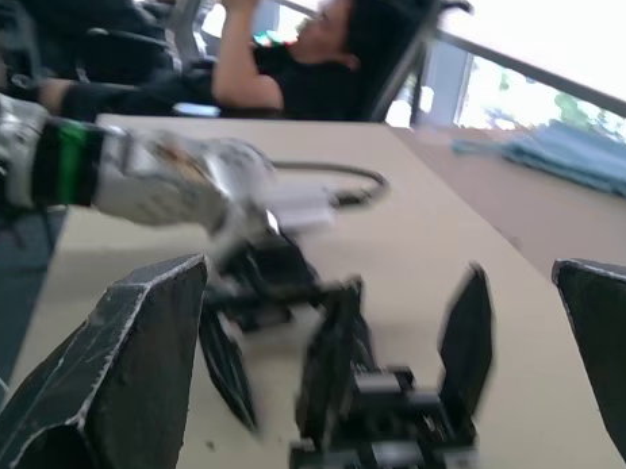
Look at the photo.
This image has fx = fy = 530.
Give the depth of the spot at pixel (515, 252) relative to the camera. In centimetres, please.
about 48.8 centimetres
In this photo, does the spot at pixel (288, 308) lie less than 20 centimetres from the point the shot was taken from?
no
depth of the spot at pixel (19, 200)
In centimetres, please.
about 33.5 centimetres
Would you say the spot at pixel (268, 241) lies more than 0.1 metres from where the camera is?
yes
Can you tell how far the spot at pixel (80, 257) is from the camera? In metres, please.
about 0.417 metres
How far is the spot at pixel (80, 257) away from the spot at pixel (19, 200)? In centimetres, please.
about 9.0 centimetres
